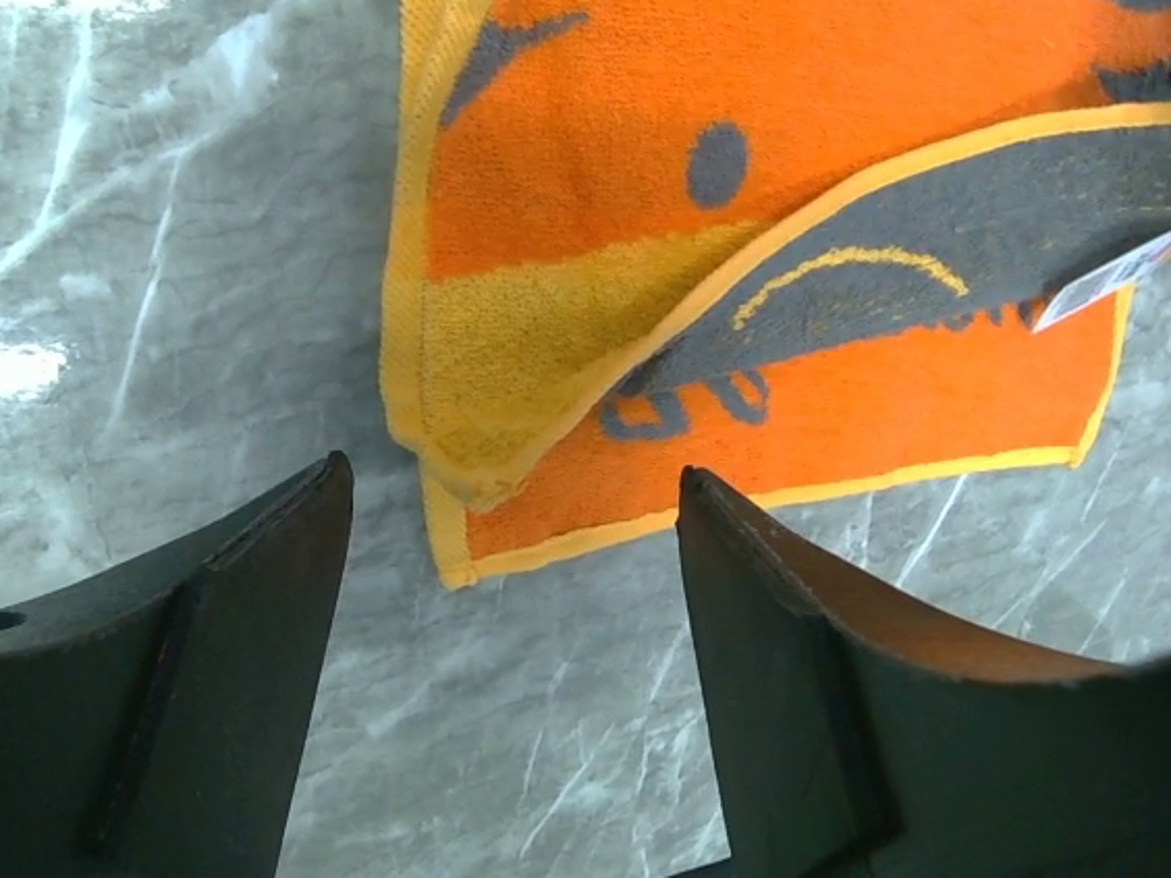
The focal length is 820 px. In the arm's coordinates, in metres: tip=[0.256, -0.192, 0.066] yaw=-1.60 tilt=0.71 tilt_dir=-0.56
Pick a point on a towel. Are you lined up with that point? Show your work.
Towel: pixel (736, 131)
Where the gripper would land, going straight down: (440, 408)
Error right in the image ≈ 0.075 m
Error up in the image ≈ 0.063 m
Image right, in the arm's axes = (cos(yaw), sin(yaw)) = (cos(-1.60), sin(-1.60)) = (-0.029, -1.000)
Image up, in the arm's axes = (-sin(yaw), cos(yaw)) = (1.000, -0.029)
Move = error right * image right + error up * image up = 0.075 * (-0.029, -1.000) + 0.063 * (1.000, -0.029) = (0.061, -0.077) m
Target = tip + move = (0.256, -0.192) + (0.061, -0.077) = (0.317, -0.269) m
Length of the move = sqrt(0.061^2 + (-0.077)^2) = 0.098 m
Lined up (within 0.02 m)? 0.098 >= 0.02, so no
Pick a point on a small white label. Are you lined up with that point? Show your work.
Small white label: pixel (1140, 260)
Where the gripper would land, going straight down: (440, 408)
Error right in the image ≈ 0.224 m
Error up in the image ≈ 0.028 m
Image right, in the arm's axes = (cos(yaw), sin(yaw)) = (cos(-1.60), sin(-1.60)) = (-0.029, -1.000)
Image up, in the arm's axes = (-sin(yaw), cos(yaw)) = (1.000, -0.029)
Move = error right * image right + error up * image up = 0.224 * (-0.029, -1.000) + 0.028 * (1.000, -0.029) = (0.022, -0.225) m
Target = tip + move = (0.256, -0.192) + (0.022, -0.225) = (0.278, -0.417) m
Length of the move = sqrt(0.022^2 + (-0.225)^2) = 0.226 m
Lined up (within 0.02 m)? 0.226 >= 0.02, so no
